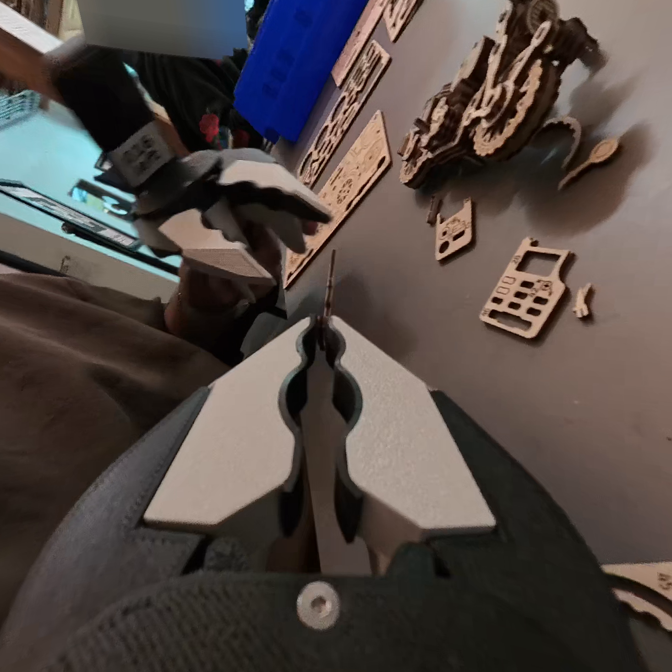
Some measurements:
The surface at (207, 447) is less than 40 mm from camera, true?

No

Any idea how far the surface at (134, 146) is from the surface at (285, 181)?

120 mm

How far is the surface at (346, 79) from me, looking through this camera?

474 mm

